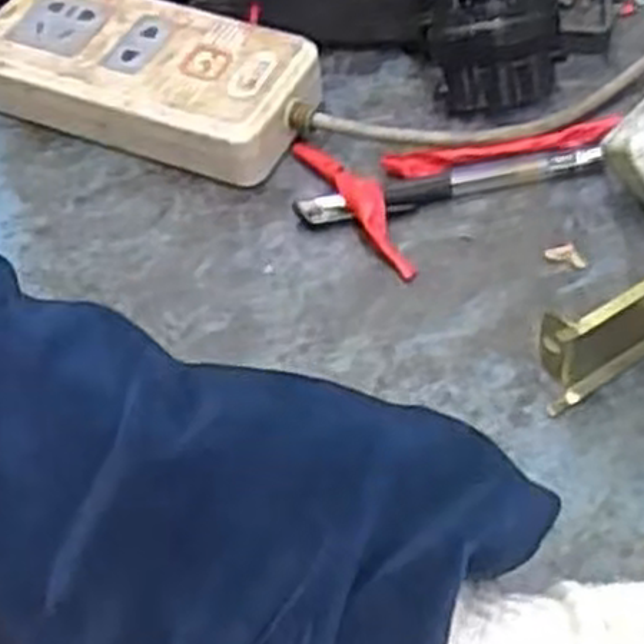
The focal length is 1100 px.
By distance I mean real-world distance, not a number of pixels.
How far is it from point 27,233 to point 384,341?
16.1 centimetres

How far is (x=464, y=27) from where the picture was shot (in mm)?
454

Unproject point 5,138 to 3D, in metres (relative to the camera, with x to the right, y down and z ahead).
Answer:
(-0.142, -0.083, 0.504)

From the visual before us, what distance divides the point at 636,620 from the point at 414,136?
10.28 inches

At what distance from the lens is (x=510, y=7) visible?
0.454 meters

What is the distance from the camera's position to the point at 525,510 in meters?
0.265

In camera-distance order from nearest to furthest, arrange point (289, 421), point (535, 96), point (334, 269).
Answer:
point (289, 421), point (334, 269), point (535, 96)

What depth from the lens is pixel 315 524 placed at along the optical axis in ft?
0.805

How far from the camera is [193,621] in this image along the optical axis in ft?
0.787

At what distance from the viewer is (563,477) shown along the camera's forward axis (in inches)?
14.43

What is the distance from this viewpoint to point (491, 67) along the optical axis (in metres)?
0.464

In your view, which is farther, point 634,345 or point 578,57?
point 578,57

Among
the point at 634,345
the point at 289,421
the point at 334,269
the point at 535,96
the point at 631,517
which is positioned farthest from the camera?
the point at 535,96

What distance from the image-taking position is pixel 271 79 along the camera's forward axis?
1.494 feet

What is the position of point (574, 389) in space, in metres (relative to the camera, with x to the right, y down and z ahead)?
(0.090, 0.024, 0.384)

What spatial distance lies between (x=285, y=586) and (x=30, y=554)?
0.214ft

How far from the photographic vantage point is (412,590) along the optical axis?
0.235 meters

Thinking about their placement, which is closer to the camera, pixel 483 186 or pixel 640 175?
pixel 640 175

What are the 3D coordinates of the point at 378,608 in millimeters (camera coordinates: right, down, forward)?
(12, 61, 235)

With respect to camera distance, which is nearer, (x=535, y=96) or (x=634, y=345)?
(x=634, y=345)

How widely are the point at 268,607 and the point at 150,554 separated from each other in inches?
1.16

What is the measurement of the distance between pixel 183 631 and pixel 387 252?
22.2 cm

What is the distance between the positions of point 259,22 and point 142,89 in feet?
0.222
